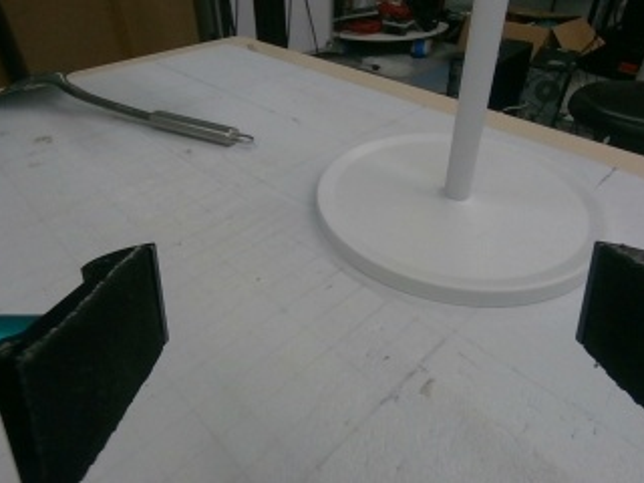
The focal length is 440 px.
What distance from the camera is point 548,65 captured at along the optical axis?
1.585 metres

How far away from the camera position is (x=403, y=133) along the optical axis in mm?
433

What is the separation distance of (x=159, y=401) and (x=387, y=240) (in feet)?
0.529

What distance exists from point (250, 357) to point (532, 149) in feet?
1.074

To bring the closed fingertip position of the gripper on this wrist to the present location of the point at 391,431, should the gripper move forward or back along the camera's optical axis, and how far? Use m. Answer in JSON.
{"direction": "forward", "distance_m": 0.082}

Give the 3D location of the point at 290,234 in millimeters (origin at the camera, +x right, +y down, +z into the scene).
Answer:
(-22, -5, 309)

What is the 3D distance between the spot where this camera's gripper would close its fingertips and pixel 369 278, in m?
0.162

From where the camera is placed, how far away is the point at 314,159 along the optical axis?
393mm

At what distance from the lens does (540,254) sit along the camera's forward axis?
0.271m

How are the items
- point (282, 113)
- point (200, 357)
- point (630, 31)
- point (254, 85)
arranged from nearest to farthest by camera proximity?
point (200, 357) < point (282, 113) < point (254, 85) < point (630, 31)

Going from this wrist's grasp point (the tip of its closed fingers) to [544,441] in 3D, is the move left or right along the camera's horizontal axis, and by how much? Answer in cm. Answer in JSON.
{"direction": "right", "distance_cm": 8.8}

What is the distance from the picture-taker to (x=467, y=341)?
0.233 m

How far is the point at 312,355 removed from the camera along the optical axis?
228 mm

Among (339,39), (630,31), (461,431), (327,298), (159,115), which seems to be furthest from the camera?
(339,39)

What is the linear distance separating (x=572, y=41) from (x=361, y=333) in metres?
2.472

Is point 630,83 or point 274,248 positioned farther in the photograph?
point 630,83

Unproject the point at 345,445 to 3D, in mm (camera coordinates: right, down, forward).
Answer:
(10, 89, 190)

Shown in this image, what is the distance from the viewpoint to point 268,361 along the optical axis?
226 millimetres

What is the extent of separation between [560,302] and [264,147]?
11.02 inches

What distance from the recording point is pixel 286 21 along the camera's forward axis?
61.65 inches

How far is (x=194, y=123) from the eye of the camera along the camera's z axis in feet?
1.398

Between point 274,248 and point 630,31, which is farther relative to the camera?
point 630,31

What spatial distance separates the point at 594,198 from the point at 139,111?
424 millimetres

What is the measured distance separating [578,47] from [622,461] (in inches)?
96.60

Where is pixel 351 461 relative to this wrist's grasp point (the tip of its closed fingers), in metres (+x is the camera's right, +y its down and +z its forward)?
(0.003, 0.087, 0.072)

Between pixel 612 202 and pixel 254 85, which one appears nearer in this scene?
pixel 612 202

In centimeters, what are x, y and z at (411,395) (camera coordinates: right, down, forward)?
(4.3, 7.4, 20.9)
